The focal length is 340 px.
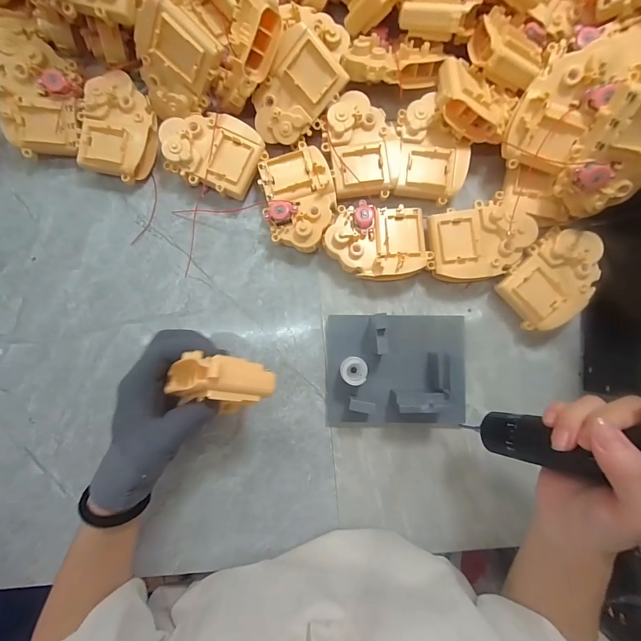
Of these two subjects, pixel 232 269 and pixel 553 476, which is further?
pixel 232 269

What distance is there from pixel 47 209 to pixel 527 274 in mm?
504

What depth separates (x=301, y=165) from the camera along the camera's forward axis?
1.106ft

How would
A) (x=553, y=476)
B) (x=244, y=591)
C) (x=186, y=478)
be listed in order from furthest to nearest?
(x=186, y=478)
(x=244, y=591)
(x=553, y=476)

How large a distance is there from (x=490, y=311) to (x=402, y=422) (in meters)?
0.147

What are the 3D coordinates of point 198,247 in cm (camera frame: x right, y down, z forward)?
(-13.0, -7.7, 36.0)

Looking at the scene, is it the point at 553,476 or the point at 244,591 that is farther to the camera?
the point at 244,591

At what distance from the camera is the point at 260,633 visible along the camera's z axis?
233 mm

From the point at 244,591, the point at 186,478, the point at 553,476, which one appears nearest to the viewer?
the point at 553,476

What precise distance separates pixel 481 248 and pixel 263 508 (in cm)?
33.4

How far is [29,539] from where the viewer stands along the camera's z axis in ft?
1.174

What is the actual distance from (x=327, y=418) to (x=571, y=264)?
0.280 meters

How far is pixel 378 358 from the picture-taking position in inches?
13.50

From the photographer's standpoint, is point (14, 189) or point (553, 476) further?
point (14, 189)

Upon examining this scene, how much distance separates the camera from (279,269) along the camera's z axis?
1.176 ft

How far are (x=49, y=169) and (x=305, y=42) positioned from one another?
0.302 metres

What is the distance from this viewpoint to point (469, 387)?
0.352 meters

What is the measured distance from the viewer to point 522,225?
12.72 inches

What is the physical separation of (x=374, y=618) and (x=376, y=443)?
13.8 centimetres

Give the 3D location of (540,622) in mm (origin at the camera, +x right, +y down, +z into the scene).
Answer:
(166, 228, 255)

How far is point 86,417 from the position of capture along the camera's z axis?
13.92 inches

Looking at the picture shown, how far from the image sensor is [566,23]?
1.127 feet

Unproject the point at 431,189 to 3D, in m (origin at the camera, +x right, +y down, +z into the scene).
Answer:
(0.110, -0.129, 0.334)
